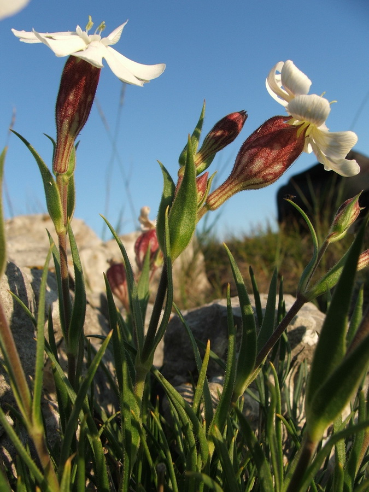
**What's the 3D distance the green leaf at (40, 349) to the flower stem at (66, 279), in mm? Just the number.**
30

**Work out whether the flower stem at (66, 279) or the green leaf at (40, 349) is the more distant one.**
flower stem

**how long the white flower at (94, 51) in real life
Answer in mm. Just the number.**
27

